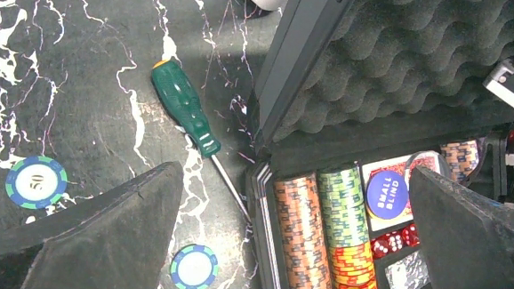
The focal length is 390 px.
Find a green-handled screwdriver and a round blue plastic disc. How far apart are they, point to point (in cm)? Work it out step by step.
Green-handled screwdriver: at (177, 93), depth ≈ 31.4 cm
Round blue plastic disc: at (36, 180), depth ≈ 28.9 cm
Gap in the image plane ≈ 12.1 cm
Depth gap = 31.4 − 28.9 = 2.5 cm
Total distance = √(gap in the image plane² + depth gap²) = √(12.1² + 2.5²) = 12.4 cm
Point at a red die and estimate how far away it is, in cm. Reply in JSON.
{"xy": [381, 249], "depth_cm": 37.3}
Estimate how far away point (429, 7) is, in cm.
20.1
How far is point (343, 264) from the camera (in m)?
0.339
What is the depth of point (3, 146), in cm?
28.5
